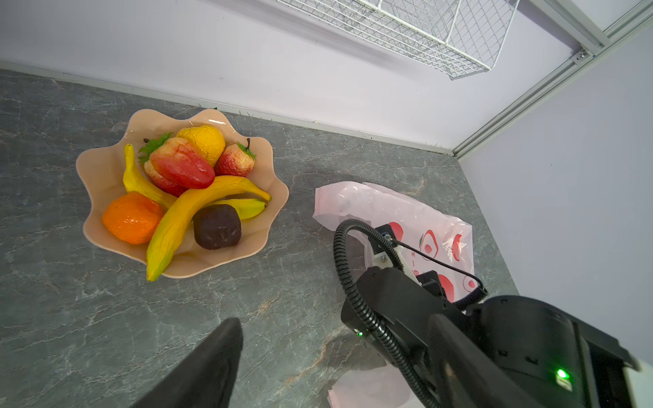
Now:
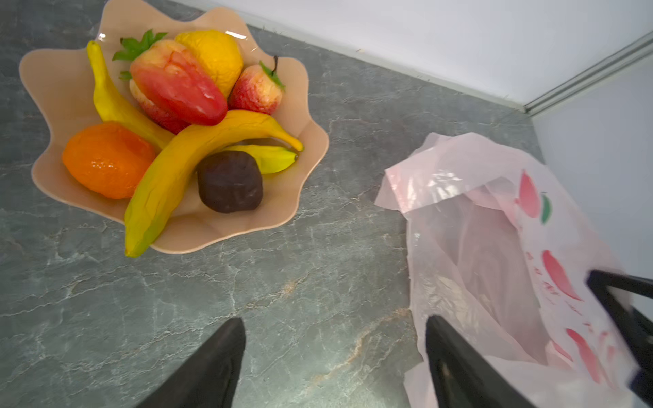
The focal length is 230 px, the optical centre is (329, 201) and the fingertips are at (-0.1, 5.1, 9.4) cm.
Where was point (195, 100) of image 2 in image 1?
[193, 173]
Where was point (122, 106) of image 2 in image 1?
[141, 181]
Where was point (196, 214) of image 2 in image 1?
[190, 253]
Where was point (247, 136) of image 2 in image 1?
[229, 193]
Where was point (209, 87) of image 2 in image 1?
[203, 164]
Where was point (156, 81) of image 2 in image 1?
[168, 164]
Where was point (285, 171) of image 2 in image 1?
[257, 215]
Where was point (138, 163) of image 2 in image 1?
[153, 218]
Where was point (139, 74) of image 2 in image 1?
[157, 161]
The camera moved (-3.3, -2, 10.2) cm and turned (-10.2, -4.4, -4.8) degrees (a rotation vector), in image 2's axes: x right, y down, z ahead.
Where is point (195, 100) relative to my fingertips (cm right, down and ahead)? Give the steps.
In image 1: (193, 173)
Lens distortion: small, but non-square pixels can throw off triangulation
Estimated depth ≈ 20.4 cm
Right of the camera ≈ -12.0 cm
Down from the camera ≈ -8.3 cm
Offset = (right, down, depth) − fingertips = (-12.0, -8.3, 20.4) − (-0.1, 5.1, 9.4) = (-11.9, -13.4, 11.0) cm
Between the fingers? no
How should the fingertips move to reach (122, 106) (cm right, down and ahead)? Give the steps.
In image 1: (141, 181)
Lens distortion: small
Corrected for the turn = (141, 181) rotated by (10.2, 4.4, 4.8) degrees = (167, 126)
Disparity in x = 167 − 122 = 45 px
Pixels from centre = 167 − 329 = -162 px
Depth = (focal length × move right − pixels from centre × move ahead) ÷ disparity = (230 × (-3.3) − (-162) × 10.2) ÷ 45 = (-759 − (-1652.4)) ÷ 45 = 893.4 ÷ 45 = 19.9 cm
Right of the camera ≈ -18.0 cm
Down from the camera ≈ -7.6 cm
Offset = (right, down, depth) − fingertips = (-18.0, -7.6, 19.9) − (-0.1, 5.1, 9.4) = (-17.9, -12.7, 10.5) cm
Between the fingers? no
